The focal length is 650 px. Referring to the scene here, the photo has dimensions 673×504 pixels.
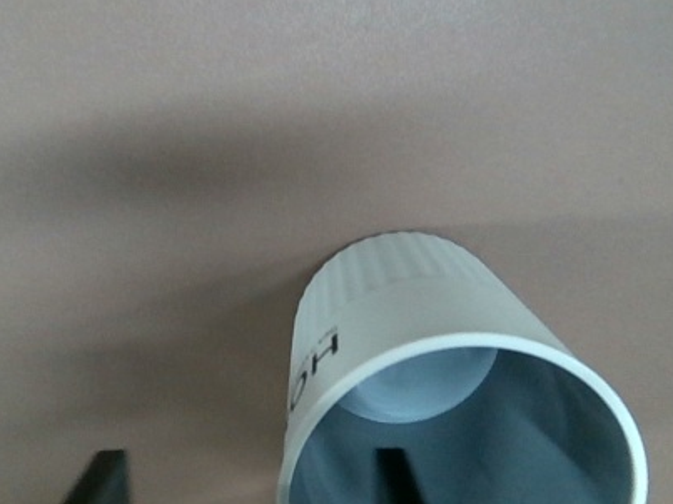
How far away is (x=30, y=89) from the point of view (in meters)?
0.202

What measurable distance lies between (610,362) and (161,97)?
0.604ft

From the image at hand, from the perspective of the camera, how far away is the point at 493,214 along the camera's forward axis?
22.2cm

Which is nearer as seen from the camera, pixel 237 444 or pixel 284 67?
pixel 284 67

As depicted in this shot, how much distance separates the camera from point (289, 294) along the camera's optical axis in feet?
0.749

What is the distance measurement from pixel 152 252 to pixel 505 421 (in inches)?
5.09

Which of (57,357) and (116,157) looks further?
(57,357)

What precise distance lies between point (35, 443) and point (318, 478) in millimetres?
122

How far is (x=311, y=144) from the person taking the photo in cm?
21.2

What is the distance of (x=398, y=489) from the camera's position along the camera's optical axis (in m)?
0.135

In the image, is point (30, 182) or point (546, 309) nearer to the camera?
point (30, 182)

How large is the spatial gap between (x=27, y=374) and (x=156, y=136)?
102 millimetres

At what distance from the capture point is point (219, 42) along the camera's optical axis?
201 mm

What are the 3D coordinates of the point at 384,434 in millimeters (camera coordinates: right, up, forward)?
(17, -65, 234)

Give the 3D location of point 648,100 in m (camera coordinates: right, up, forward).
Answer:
(0.101, 0.049, 0.213)

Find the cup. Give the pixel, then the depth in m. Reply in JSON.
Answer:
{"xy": [426, 296], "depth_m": 0.163}

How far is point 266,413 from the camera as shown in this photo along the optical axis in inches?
9.52

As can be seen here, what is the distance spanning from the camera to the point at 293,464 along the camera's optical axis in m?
0.141
